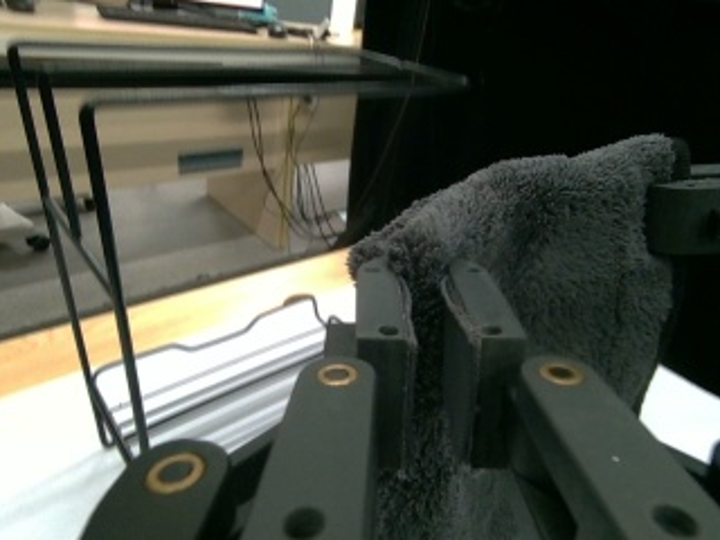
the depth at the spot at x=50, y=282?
Approximately 147.1 centimetres.

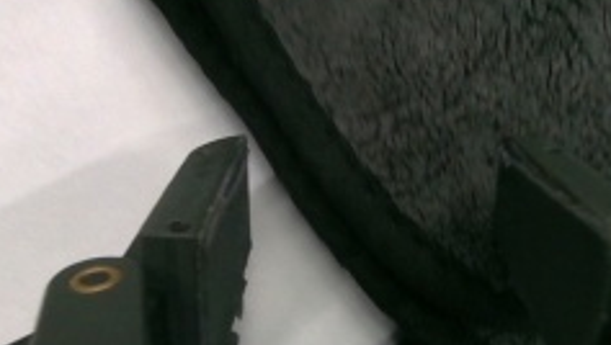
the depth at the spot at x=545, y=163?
Approximately 8.3 centimetres.

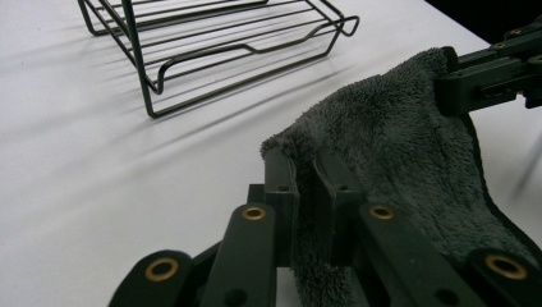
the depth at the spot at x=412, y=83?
Approximately 15.0 centimetres.

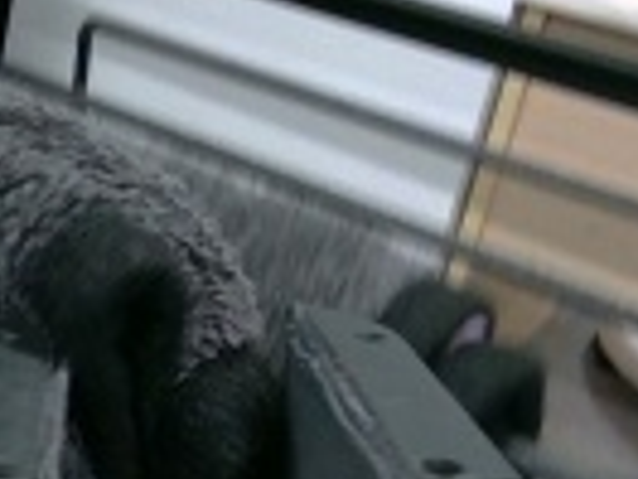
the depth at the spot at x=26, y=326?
Approximately 10.1 centimetres.

